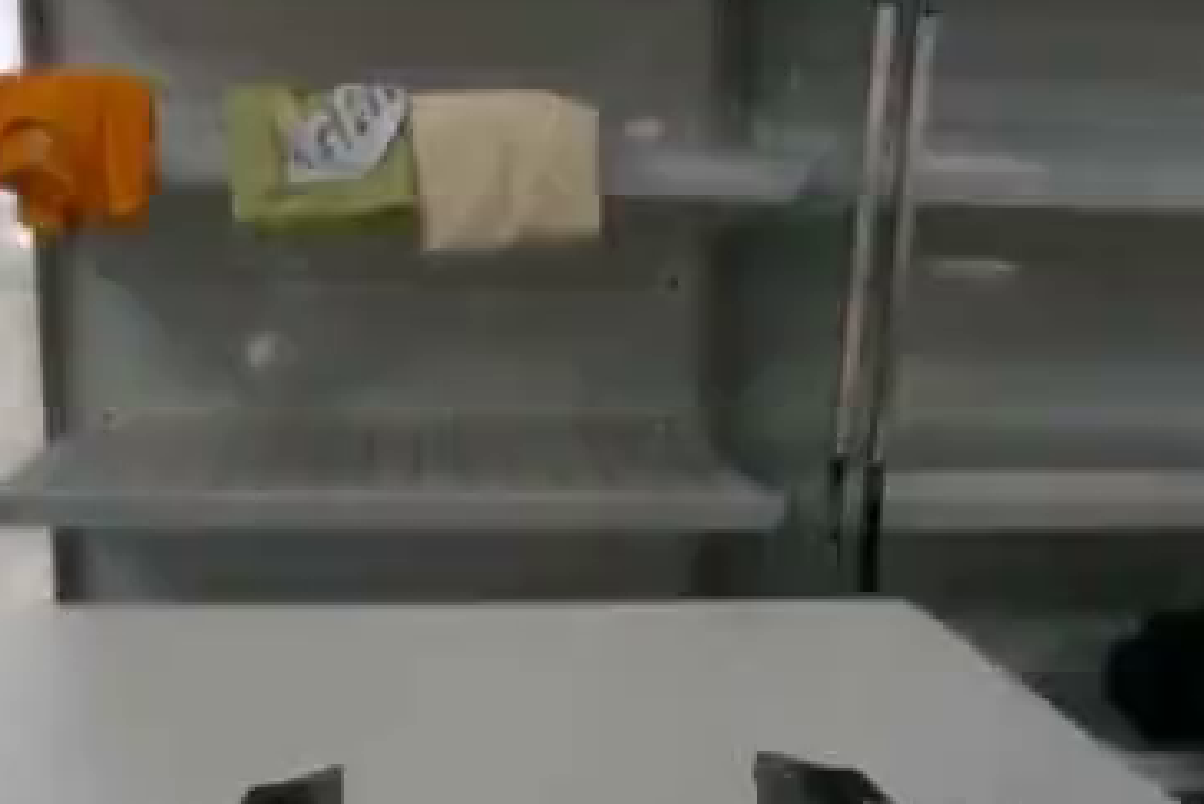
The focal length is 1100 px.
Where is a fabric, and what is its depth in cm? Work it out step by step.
Position in the image: (51, 124)
Opposite edges: (57, 71), (57, 229)
Size in the image = 229 - 71 = 158 px
True size ≈ 15.3 cm
Depth = focal length * true size / size in the image = 1100 * 15.3 / 158 = 106.5 cm
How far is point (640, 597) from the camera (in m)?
1.632
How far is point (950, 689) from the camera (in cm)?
58.9
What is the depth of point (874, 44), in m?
1.035
